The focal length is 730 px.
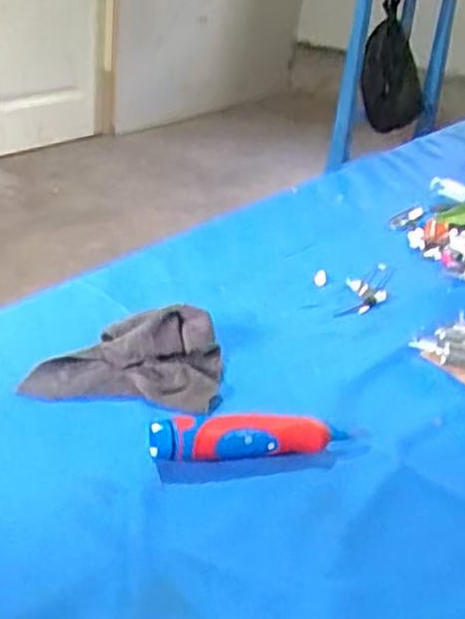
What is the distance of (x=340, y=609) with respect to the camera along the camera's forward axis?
410 millimetres

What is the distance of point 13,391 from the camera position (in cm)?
54.8

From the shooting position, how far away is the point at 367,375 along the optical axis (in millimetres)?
631

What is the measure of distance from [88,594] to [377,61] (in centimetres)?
164.1

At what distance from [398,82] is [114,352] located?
4.823 ft

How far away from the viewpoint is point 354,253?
843 mm

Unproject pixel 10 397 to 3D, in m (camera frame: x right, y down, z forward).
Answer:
(-0.169, 0.067, 0.543)

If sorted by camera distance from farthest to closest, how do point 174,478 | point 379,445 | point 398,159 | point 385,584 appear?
point 398,159
point 379,445
point 174,478
point 385,584

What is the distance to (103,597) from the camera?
0.395 metres

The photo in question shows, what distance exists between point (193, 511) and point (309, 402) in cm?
15.3

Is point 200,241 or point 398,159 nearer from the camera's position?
point 200,241

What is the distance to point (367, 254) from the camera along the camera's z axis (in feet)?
2.766

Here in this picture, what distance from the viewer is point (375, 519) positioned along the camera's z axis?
47.4 centimetres

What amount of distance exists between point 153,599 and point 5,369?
245 mm

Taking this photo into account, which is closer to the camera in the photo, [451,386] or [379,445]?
[379,445]

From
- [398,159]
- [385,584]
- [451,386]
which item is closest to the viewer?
[385,584]

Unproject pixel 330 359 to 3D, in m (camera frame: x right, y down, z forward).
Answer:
(0.086, 0.045, 0.652)

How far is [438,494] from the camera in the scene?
1.668 feet

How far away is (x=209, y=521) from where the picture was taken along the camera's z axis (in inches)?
17.92

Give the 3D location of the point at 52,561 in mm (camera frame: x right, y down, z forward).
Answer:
(-106, 149, 413)

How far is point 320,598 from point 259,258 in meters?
0.462

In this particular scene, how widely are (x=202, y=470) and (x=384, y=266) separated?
413 millimetres

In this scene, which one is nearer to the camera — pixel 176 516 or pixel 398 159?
pixel 176 516
